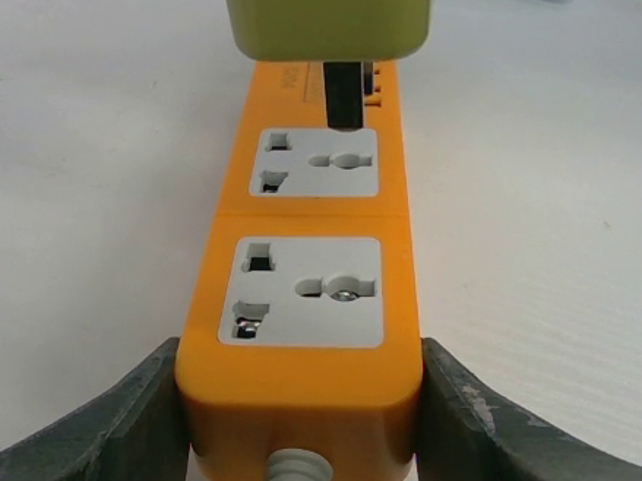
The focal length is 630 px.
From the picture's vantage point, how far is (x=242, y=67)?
10.69 inches

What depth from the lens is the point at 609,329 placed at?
0.648 feet

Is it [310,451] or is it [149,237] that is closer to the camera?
[310,451]

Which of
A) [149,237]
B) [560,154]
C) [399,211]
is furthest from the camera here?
[560,154]

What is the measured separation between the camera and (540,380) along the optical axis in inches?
7.36

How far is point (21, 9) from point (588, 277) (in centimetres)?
27.2

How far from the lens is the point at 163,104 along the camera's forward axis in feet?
0.845

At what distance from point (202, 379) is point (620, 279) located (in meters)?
0.153

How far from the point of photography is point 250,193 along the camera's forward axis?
6.07 inches

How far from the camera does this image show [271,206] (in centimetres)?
15.1

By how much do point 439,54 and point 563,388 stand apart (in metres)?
0.156

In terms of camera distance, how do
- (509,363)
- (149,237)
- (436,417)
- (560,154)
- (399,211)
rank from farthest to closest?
(560,154), (149,237), (509,363), (399,211), (436,417)

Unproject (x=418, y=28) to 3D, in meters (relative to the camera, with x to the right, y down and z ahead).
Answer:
(0.012, -0.027, 0.082)

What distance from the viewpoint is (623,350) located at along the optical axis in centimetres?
19.3

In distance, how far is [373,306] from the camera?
0.128m

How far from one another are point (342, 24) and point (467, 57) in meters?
0.211

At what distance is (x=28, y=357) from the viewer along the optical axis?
0.189 meters

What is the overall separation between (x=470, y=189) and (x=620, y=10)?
14.0 cm

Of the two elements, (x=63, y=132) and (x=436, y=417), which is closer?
(x=436, y=417)

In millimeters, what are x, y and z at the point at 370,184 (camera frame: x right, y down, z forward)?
(12, -13, 156)

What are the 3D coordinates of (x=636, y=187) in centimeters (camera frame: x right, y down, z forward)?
(11.6, -1.9, 23.3)

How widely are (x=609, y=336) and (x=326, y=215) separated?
0.107m

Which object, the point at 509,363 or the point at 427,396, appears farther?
the point at 509,363
